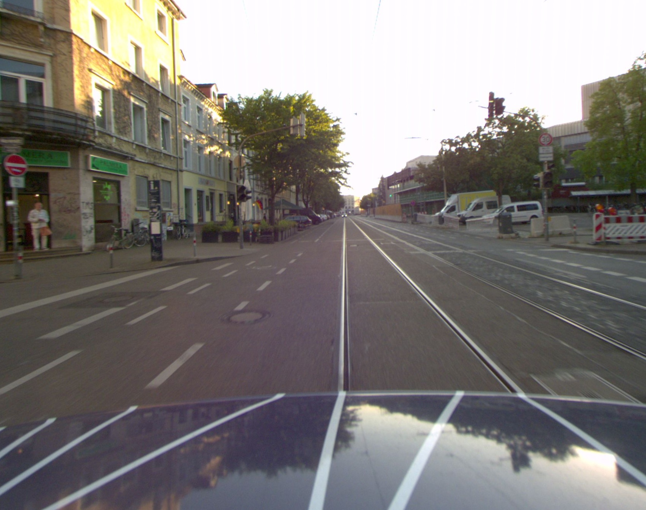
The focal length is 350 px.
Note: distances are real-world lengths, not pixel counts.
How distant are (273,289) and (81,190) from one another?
36.5 ft

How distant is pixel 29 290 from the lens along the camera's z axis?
9.55 metres

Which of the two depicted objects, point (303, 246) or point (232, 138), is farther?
point (232, 138)

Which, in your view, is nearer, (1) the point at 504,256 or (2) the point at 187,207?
(1) the point at 504,256

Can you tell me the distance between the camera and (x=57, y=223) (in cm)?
1381

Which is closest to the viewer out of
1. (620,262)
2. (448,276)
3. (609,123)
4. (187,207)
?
(448,276)

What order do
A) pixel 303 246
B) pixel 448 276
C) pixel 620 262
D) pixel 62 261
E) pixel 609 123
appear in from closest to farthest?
pixel 448 276 → pixel 620 262 → pixel 62 261 → pixel 303 246 → pixel 609 123

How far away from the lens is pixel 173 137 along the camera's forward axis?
70.8ft

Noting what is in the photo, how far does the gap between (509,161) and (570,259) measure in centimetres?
1960

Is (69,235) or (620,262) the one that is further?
(69,235)

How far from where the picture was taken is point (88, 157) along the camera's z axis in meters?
14.5

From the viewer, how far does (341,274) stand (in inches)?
374

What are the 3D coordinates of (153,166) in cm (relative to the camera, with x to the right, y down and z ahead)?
(-926, -496, 1932)

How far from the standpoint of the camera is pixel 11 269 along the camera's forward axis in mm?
12173

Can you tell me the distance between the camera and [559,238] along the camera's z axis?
17.0 m

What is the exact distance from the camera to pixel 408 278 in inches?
335

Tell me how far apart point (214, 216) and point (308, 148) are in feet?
32.0

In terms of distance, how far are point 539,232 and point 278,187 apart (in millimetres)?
19155

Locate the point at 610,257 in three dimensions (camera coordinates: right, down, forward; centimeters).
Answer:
(926, 7, 1069)

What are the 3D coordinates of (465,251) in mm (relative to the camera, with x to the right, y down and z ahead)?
(5573, -156, 13178)

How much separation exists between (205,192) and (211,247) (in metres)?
10.6

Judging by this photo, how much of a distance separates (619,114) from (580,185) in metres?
16.5

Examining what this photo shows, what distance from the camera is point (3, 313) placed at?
23.1 ft
